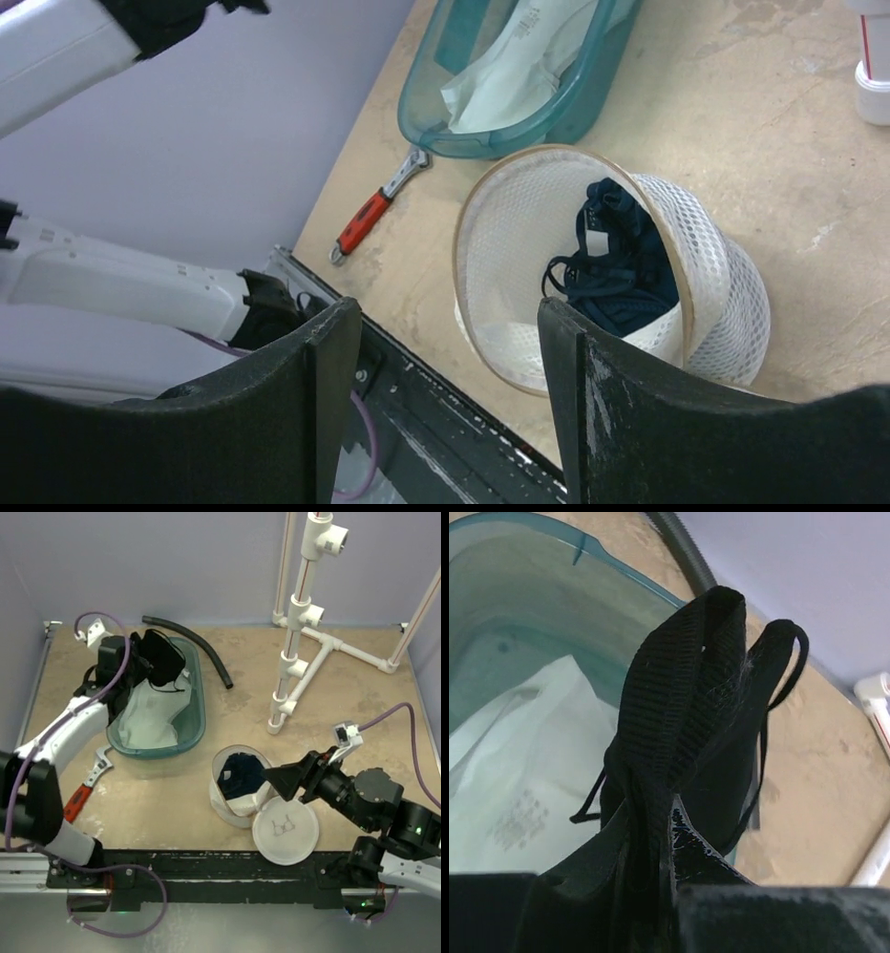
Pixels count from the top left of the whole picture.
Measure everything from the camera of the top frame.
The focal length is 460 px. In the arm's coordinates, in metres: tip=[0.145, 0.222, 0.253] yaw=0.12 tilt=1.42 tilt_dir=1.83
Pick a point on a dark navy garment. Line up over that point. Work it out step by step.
Dark navy garment: pixel (619, 272)
Where the gripper would land: (684, 400)
Gap right in the image ≈ -0.015 m
Gap up in the image ≈ 0.087 m
Image right, in the arm's axes = (cos(yaw), sin(yaw)) = (cos(0.12), sin(0.12)) = (0.993, 0.120)
Image up, in the arm's axes = (-sin(yaw), cos(yaw)) = (-0.120, 0.993)
Move = gap right × image right + gap up × image up = -0.015 × (0.993, 0.120) + 0.087 × (-0.120, 0.993) = (-0.025, 0.085) m
Target = tip + move = (0.145, 0.222) + (-0.025, 0.085) = (0.120, 0.307) m
Length of the move = √((-0.025)² + 0.085²) = 0.089 m
Lined up already (within 0.02 m)? 0.089 ≥ 0.02, so no
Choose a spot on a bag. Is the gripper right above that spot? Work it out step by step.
Bag: pixel (714, 272)
Where the gripper would land: (684, 400)
Gap right in the image ≈ 0.055 m
Gap up in the image ≈ 0.045 m
Image right, in the arm's axes = (cos(yaw), sin(yaw)) = (cos(0.12), sin(0.12)) = (0.993, 0.120)
Image up, in the arm's axes = (-sin(yaw), cos(yaw)) = (-0.120, 0.993)
Move = gap right × image right + gap up × image up = 0.055 × (0.993, 0.120) + 0.045 × (-0.120, 0.993) = (0.049, 0.051) m
Target = tip + move = (0.145, 0.222) + (0.049, 0.051) = (0.194, 0.273) m
Length of the move = √(0.049² + 0.051²) = 0.071 m
Lined up (within 0.02 m)? 0.071 ≥ 0.02, so no
